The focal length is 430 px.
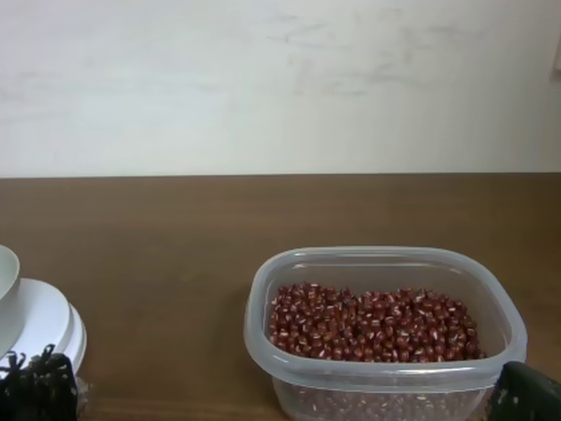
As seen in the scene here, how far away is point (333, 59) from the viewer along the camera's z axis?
55.3cm

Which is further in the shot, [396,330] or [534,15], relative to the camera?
[534,15]

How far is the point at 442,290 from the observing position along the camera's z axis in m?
0.308

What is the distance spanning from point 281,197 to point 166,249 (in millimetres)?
169

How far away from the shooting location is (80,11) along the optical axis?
54.2cm

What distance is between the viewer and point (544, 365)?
0.306 m

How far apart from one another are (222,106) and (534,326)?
443mm

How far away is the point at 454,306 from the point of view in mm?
292

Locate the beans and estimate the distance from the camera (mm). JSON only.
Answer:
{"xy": [373, 324], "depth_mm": 280}

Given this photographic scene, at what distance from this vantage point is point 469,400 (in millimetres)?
237

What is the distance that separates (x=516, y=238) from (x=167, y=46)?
1.548 feet

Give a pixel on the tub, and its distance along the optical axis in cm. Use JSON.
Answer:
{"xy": [386, 388], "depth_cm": 21.9}

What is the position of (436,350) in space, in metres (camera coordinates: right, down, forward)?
(0.097, 0.087, 0.265)

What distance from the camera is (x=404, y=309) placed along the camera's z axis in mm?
291

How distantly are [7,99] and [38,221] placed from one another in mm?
196

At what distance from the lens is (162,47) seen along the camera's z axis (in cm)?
55.7

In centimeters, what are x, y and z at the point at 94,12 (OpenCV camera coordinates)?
(-23.0, -24.4, 54.2)

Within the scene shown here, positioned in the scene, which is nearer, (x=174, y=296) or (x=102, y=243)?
(x=174, y=296)
